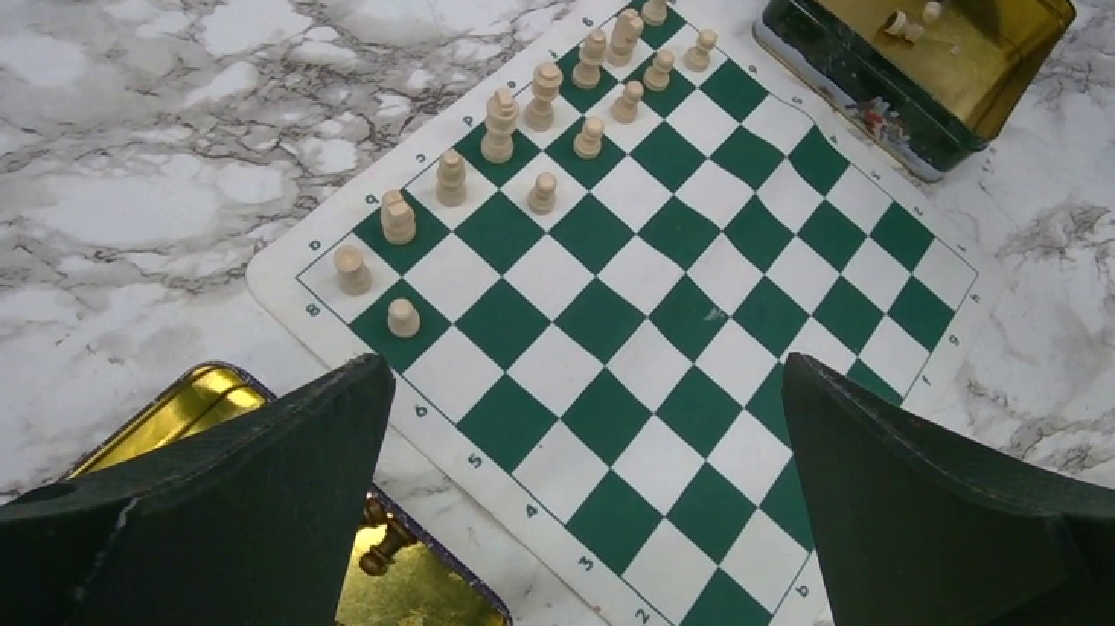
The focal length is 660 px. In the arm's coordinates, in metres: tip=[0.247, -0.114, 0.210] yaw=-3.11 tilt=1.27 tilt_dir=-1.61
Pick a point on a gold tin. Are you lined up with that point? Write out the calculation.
Gold tin: pixel (415, 597)
Where the gripper would land if lowered straight down: (512, 471)
Gap right in the image ~ -0.040 m
Gap up in the image ~ -0.056 m
Image right, in the arm's axes = (cos(yaw), sin(yaw)) = (cos(-3.11), sin(-3.11)) = (-1.000, -0.032)
Image up, in the arm's axes = (-sin(yaw), cos(yaw)) = (0.032, -1.000)
Move = gap right * image right + gap up * image up = -0.040 * (-1.000, -0.032) + (-0.056) * (0.032, -1.000) = (0.038, 0.057) m
Goal = tip + move = (0.247, -0.114) + (0.038, 0.057) = (0.285, -0.057) m
Distance to move = sqrt(0.038**2 + 0.057**2) = 0.069 m
Lined up (within 0.02 m)? 0.069 >= 0.02, so no
